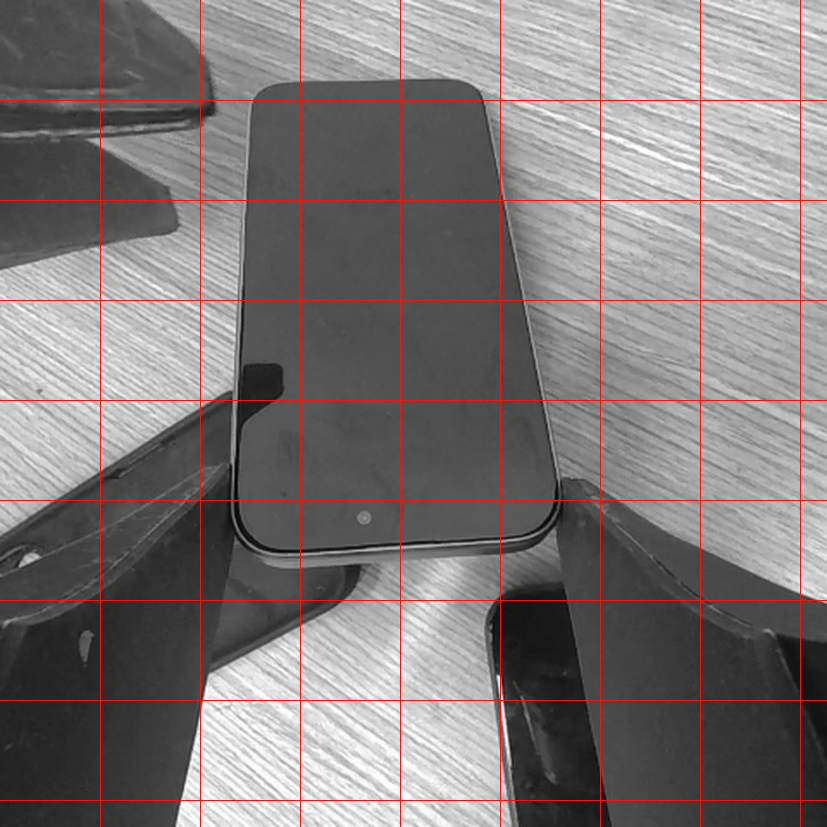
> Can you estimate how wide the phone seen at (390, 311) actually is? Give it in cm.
6.8 cm.
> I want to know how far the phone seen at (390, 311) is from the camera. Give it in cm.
16.0 cm.
